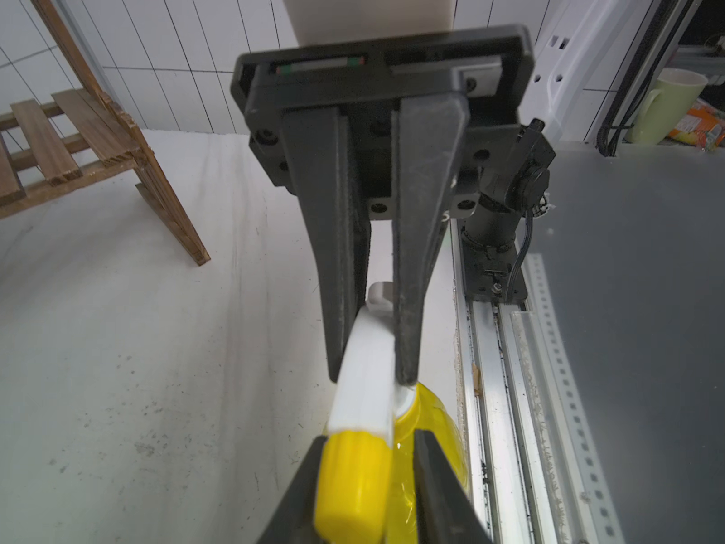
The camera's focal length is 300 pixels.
point (x=118, y=373) distance to camera (millimeters): 294
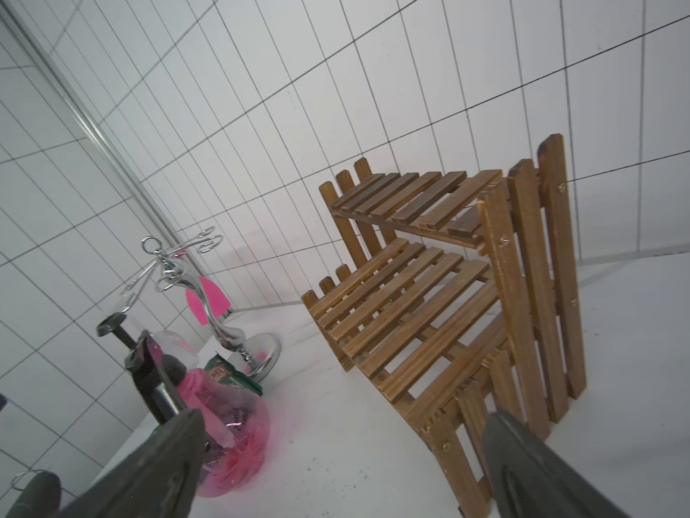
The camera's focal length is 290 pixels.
point (x=440, y=309) distance to camera (millimeters): 352
